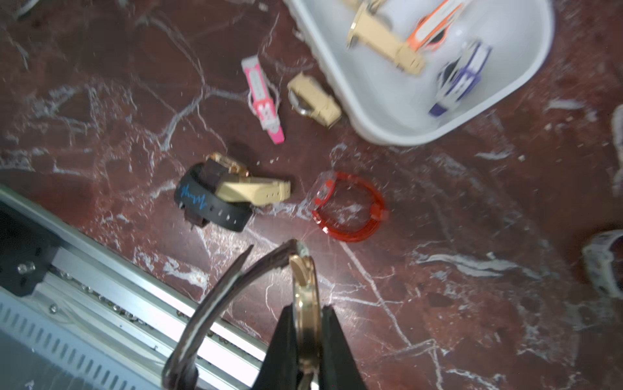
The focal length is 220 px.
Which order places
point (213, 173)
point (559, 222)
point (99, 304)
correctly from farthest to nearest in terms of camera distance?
point (99, 304) > point (559, 222) > point (213, 173)

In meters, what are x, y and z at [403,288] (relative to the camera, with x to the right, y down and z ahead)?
(0.105, 0.097, 0.235)

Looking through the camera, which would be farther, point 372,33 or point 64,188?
point 64,188

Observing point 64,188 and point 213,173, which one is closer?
point 213,173

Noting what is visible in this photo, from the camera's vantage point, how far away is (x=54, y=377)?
0.811ft

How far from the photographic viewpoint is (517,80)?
167mm

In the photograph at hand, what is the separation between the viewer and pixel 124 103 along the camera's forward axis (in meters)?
0.248

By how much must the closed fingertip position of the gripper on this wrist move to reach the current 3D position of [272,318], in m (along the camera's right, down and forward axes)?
(-0.038, 0.080, 0.146)

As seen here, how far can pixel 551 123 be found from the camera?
229 mm

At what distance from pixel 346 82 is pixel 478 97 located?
0.114 meters

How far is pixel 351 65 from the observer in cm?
23.4

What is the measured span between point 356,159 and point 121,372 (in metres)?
0.343

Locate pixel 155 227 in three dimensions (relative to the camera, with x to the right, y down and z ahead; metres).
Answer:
(-0.169, 0.037, 0.247)

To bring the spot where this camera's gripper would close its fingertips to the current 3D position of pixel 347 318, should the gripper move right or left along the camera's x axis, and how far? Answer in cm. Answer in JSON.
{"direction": "right", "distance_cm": 4.4}

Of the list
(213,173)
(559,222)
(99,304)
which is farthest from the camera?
(99,304)

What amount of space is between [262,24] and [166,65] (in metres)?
0.116

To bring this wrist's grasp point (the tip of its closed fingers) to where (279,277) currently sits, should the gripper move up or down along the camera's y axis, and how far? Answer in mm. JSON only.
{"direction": "down", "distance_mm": 37}

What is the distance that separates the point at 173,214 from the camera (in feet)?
0.807

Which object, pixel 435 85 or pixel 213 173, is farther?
pixel 435 85

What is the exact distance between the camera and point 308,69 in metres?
0.239

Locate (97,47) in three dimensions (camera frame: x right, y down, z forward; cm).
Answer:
(-23.9, -15.3, 25.0)

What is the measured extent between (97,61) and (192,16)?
0.120 meters

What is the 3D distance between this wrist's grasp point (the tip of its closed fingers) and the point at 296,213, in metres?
0.148

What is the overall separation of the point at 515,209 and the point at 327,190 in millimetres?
203

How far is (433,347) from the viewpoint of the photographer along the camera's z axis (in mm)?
234

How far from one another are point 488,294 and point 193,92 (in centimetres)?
37.9

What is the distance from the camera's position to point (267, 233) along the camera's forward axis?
24.1cm
